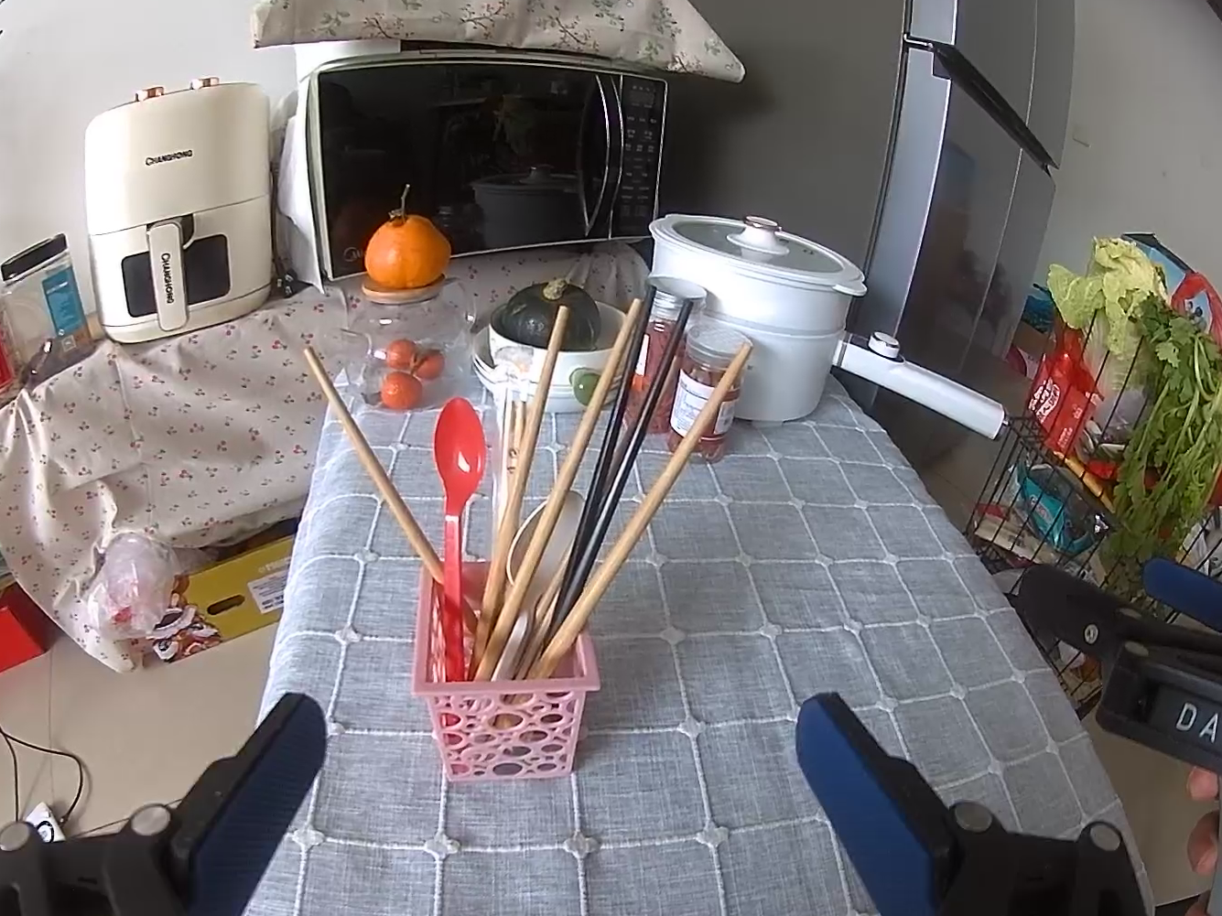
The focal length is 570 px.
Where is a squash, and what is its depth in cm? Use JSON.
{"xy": [529, 313], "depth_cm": 51.6}
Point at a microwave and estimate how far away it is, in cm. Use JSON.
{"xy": [514, 147], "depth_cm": 52.8}
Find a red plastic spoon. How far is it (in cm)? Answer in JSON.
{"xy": [458, 441], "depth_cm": 24.7}
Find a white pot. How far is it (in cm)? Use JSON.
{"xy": [778, 288], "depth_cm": 44.3}
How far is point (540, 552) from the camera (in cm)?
24.6
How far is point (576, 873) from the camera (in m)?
0.247
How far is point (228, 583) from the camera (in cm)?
64.1
